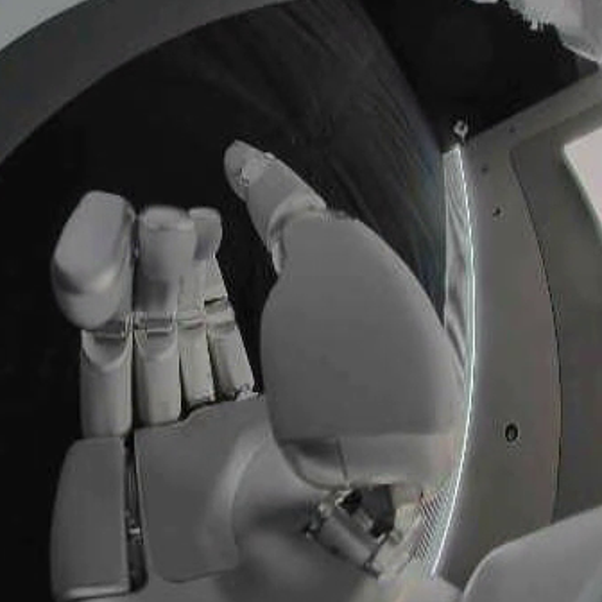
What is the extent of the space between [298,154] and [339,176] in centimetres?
21.6

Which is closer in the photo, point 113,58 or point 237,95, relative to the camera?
point 113,58

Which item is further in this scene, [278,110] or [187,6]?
[278,110]

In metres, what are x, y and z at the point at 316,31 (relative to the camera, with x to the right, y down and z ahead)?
(0.153, -1.265, 1.072)

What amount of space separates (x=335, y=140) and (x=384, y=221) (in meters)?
0.380

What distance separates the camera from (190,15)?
0.733 feet

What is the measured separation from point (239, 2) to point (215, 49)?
44.9cm

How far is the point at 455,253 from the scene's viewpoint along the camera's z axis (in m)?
1.833

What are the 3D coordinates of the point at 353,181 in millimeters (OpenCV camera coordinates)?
(240, -405, 988)

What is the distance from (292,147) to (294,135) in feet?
0.180

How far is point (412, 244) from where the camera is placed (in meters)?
1.299

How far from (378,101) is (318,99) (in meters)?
0.785

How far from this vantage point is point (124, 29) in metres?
0.145

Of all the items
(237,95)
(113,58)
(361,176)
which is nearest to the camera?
(113,58)

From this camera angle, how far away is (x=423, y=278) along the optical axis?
4.363 ft

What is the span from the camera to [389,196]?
47.42 inches

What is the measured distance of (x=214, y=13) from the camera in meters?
0.265

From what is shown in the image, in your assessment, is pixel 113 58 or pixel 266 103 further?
pixel 266 103

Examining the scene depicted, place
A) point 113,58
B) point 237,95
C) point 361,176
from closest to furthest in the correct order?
point 113,58
point 237,95
point 361,176

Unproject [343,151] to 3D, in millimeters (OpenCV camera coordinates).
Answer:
(201, -518, 977)

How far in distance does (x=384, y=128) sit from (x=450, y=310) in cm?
107.4

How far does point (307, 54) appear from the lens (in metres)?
0.952

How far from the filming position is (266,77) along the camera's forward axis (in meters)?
0.747
